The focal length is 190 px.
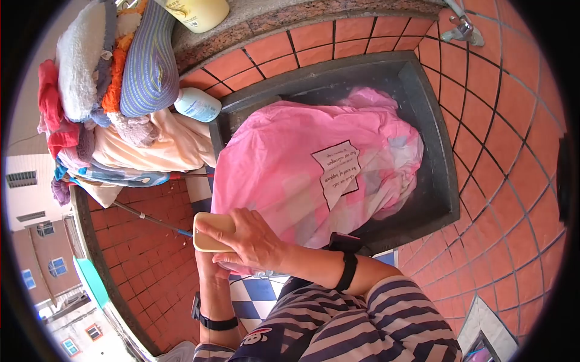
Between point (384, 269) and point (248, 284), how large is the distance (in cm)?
133.0

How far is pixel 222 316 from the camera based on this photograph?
0.281 metres

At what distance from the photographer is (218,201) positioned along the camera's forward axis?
37.1 cm

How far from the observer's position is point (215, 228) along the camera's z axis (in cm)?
28.4

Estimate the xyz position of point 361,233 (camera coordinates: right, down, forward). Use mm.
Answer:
(230, 169, 536)

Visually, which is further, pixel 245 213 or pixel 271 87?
pixel 271 87

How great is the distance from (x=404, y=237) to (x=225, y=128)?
2.143 ft

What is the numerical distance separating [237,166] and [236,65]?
0.254 metres

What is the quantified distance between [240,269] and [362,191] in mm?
383

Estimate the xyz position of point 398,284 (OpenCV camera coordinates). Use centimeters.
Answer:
(18.5, 17.4, 23.4)

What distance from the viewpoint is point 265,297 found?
1.351 meters

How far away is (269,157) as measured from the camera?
0.428 metres

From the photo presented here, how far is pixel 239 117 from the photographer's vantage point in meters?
0.546

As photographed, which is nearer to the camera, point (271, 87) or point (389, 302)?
point (389, 302)

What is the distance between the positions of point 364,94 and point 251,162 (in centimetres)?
42.1

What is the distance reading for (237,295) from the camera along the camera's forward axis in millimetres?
1319

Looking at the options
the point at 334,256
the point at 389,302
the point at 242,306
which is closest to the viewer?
the point at 389,302

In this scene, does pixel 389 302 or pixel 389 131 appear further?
pixel 389 131

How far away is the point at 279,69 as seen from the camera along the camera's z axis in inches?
17.43

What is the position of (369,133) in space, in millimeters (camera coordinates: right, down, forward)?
(249, -145, 520)

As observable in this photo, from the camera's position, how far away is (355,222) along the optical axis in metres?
0.493

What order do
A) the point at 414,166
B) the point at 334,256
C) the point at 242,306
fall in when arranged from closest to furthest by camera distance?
the point at 334,256 → the point at 414,166 → the point at 242,306

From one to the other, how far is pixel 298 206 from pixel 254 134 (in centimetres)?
20.5
